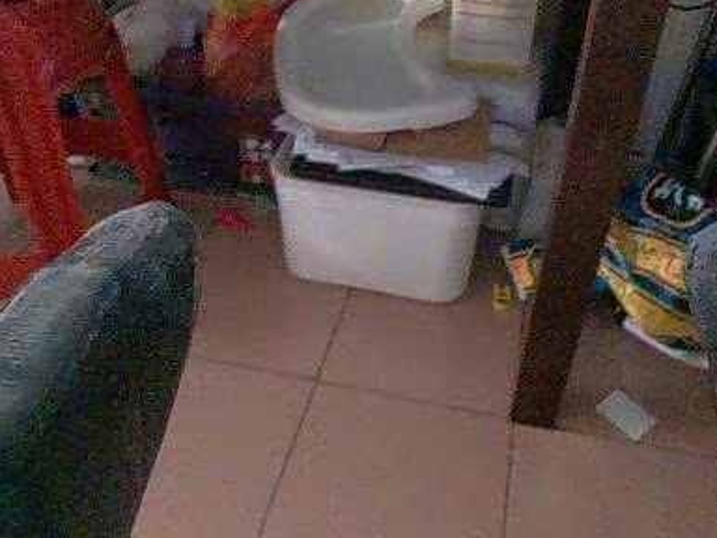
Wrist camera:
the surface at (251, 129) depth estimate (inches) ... 52
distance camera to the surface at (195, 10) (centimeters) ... 134
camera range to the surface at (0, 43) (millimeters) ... 886
